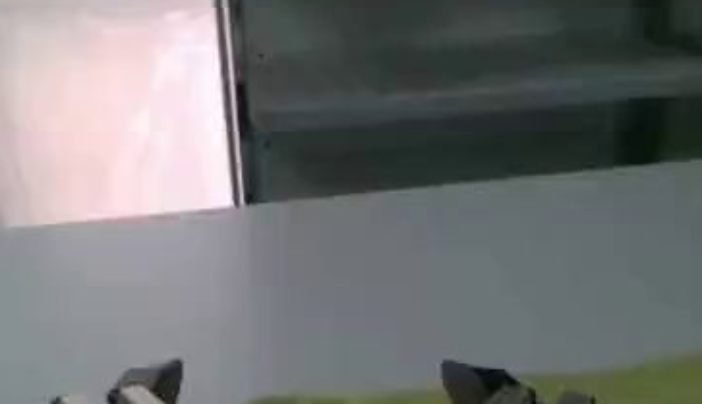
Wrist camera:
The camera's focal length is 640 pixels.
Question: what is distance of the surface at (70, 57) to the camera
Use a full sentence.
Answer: The surface at (70, 57) sits 1.48 metres from the camera.

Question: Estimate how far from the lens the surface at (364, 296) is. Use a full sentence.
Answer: The surface at (364, 296) sits 0.38 metres from the camera.

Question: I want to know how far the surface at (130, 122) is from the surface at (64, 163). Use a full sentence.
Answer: As the crow flies, the surface at (130, 122) to the surface at (64, 163) is 0.21 metres.

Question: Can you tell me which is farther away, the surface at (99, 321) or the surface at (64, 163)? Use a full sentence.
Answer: Of the surface at (99, 321) and the surface at (64, 163), the camera is farther from the surface at (64, 163).

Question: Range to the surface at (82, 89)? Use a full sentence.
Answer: From the viewpoint of this photo, the surface at (82, 89) is 1.51 metres away.

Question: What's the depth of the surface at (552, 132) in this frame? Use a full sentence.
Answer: Seen from the camera, the surface at (552, 132) lies at a depth of 1.54 metres.

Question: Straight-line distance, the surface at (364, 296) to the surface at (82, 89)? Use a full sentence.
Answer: Taking depth into account, the surface at (364, 296) and the surface at (82, 89) are 1.36 metres apart.

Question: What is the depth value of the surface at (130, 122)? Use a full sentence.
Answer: From the viewpoint of this photo, the surface at (130, 122) is 1.56 metres away.

